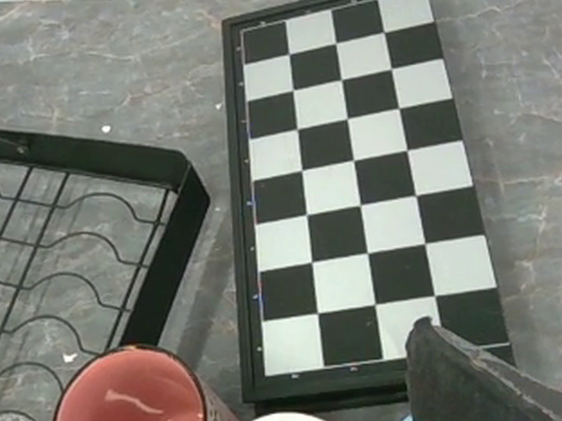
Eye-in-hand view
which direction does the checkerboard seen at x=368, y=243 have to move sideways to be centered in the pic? Left
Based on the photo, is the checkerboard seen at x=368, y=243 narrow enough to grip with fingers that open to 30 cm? Yes
